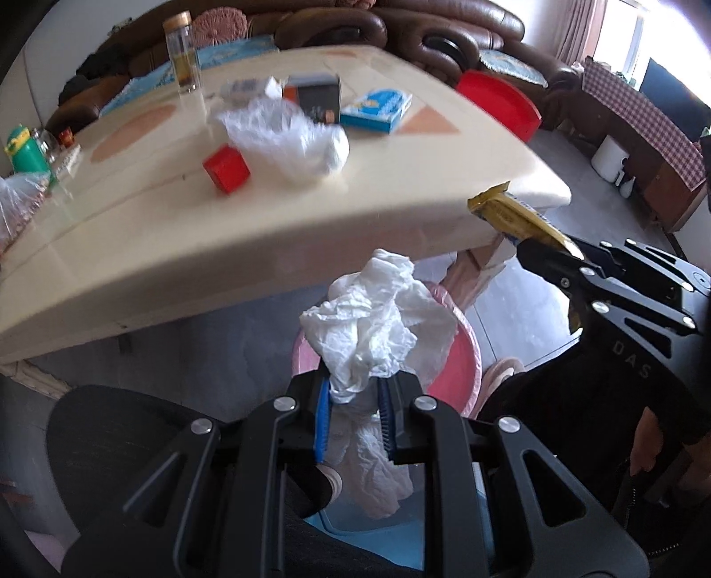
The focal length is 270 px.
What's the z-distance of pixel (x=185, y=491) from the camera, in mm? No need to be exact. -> 39
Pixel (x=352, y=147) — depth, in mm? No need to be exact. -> 264
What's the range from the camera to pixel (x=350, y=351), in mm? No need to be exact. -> 98
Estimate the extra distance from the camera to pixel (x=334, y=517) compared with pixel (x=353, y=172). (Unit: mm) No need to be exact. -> 192
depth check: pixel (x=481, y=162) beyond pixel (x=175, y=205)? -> yes
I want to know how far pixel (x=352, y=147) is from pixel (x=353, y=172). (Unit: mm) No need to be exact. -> 47
